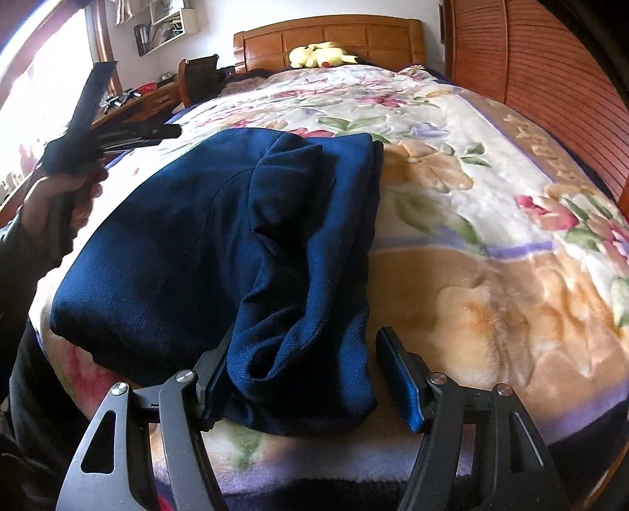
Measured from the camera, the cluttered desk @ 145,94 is 44.3 in away.
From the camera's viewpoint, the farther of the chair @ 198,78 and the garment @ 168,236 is the chair.
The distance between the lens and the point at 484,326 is 4.1 in.
